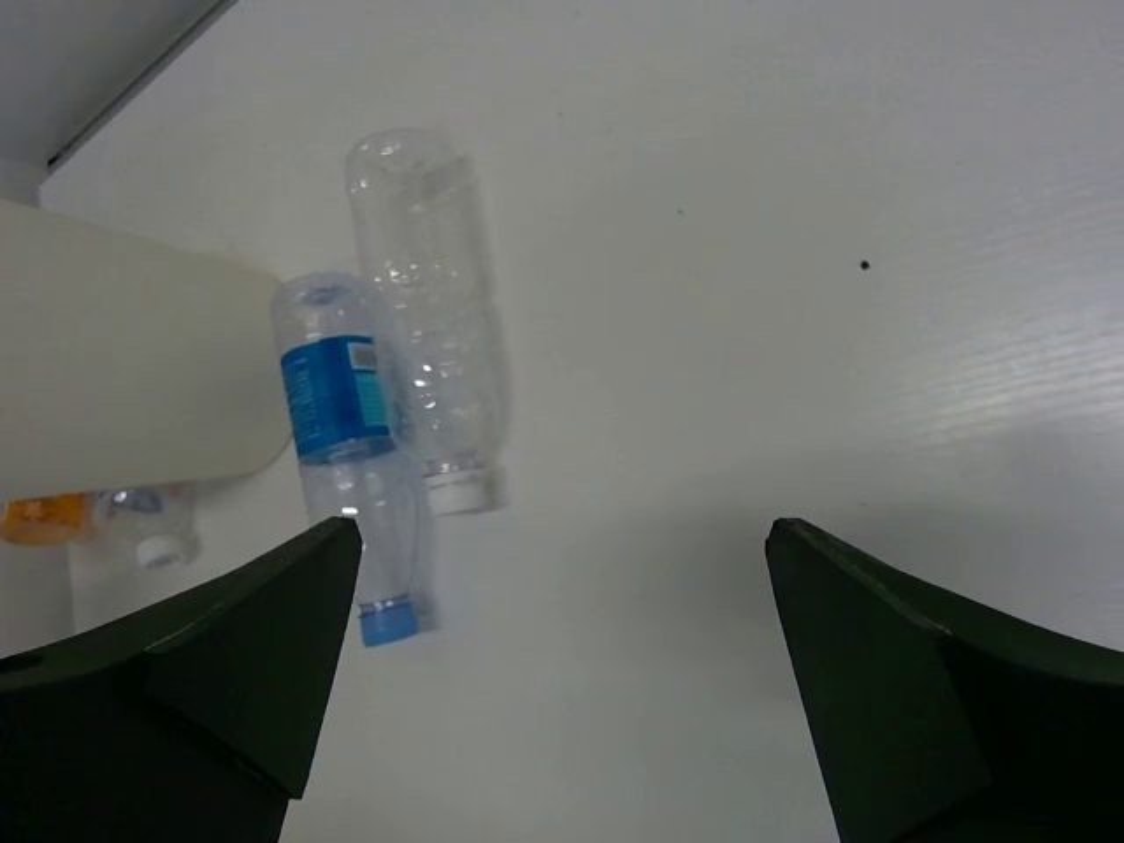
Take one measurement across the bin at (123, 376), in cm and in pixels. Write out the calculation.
Physical size ≈ 15.4 cm
Edges: (144, 239), (144, 485)
Size in the image = 485 - 239 = 246 px
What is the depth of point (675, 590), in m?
0.33
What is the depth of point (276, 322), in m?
0.42
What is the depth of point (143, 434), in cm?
40.5
